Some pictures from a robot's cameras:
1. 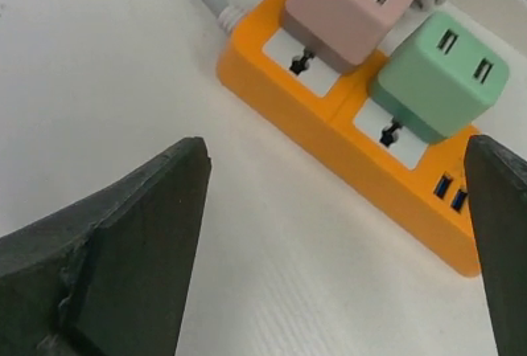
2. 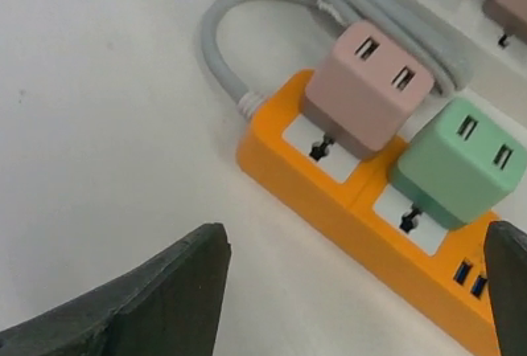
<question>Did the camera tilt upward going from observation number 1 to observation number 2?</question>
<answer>Yes.</answer>
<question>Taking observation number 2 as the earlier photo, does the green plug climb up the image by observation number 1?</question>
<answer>Yes.</answer>
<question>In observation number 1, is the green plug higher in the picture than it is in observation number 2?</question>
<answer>Yes.</answer>
